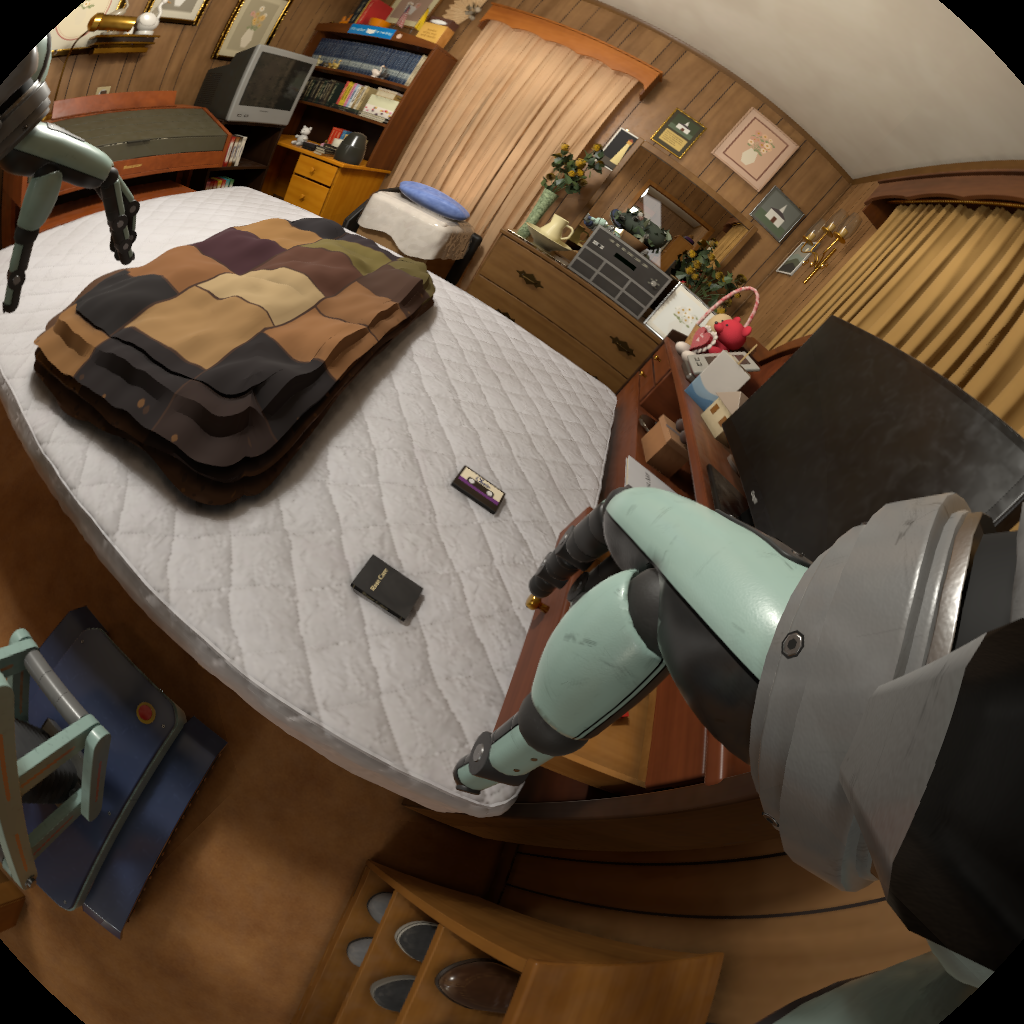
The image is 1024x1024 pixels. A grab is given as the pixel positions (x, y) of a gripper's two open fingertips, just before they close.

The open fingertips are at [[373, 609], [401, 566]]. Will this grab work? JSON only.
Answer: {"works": true}

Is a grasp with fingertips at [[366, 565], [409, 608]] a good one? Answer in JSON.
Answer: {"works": false, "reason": "too_narrow"}

